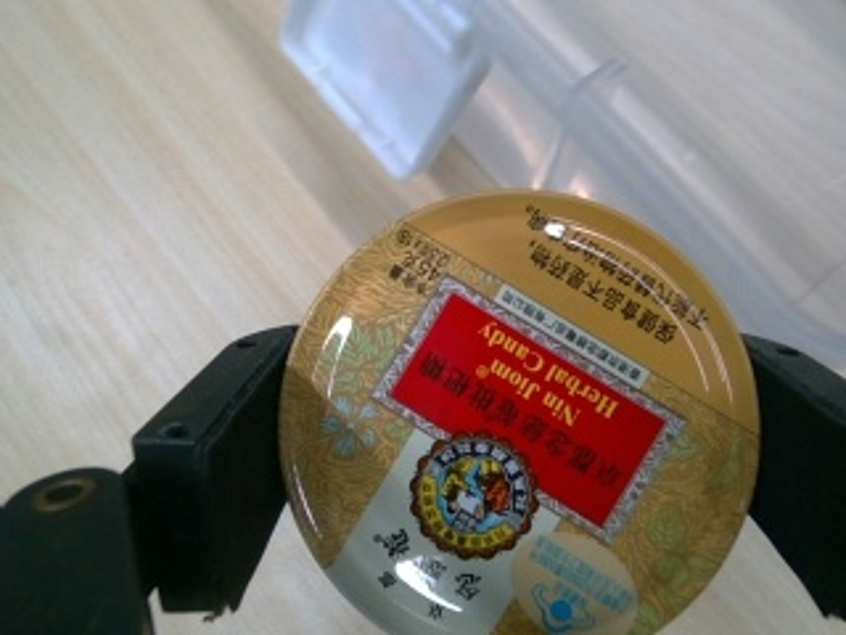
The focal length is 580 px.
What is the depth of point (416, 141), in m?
0.174
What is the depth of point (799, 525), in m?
0.076
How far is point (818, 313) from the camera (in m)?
0.228
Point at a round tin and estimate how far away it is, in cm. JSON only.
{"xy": [522, 429], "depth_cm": 7.9}
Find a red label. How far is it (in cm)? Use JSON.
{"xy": [485, 382], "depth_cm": 7.9}
